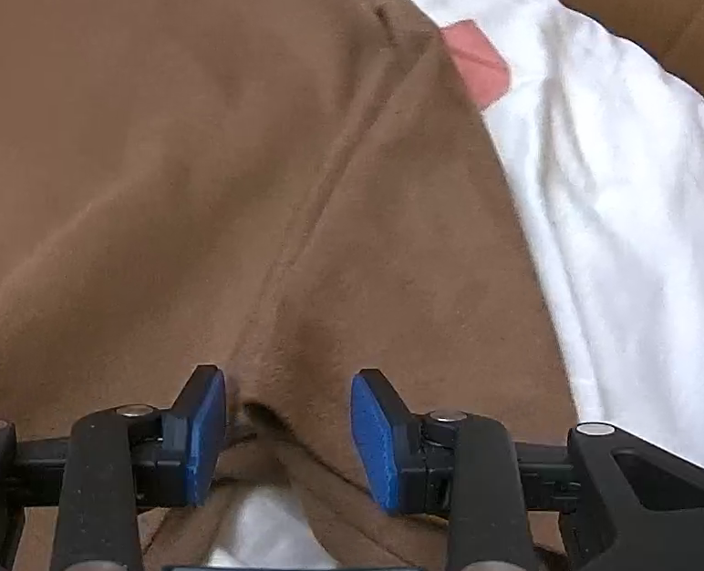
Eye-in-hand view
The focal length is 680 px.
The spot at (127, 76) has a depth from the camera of 23 centimeters.
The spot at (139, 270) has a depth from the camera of 20 centimeters.
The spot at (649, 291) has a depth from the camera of 25 centimeters.
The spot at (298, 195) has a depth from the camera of 23 centimeters.
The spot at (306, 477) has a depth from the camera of 18 centimeters.
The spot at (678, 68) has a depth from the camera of 32 centimeters.
